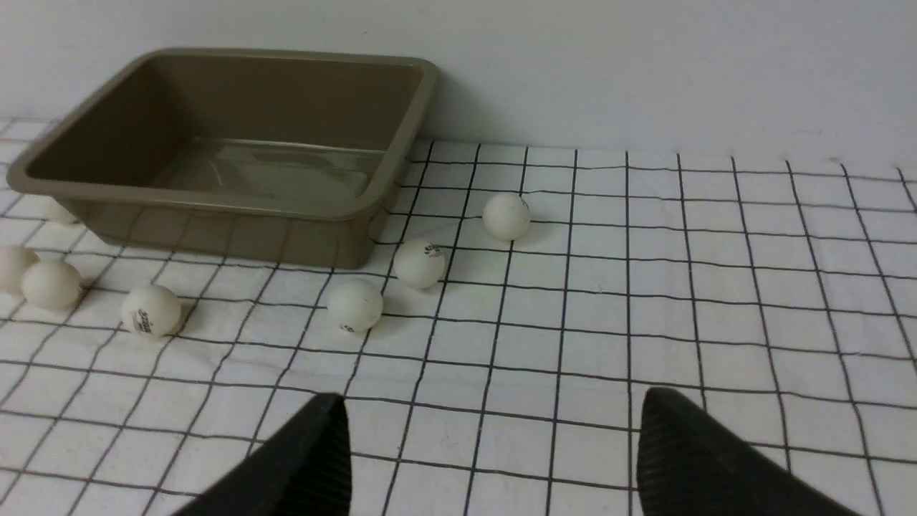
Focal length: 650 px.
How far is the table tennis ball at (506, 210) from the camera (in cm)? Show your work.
True size ~ 3.9 cm
Endpoints: (506, 193), (506, 240)
Size in the image = 240 - 193 = 47 px
Distance from the camera = focal length * true size / size in the image = 650 * 3.9 / 47 = 53.9 cm
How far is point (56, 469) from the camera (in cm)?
41.6
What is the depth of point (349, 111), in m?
0.628
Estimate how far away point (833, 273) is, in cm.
49.5
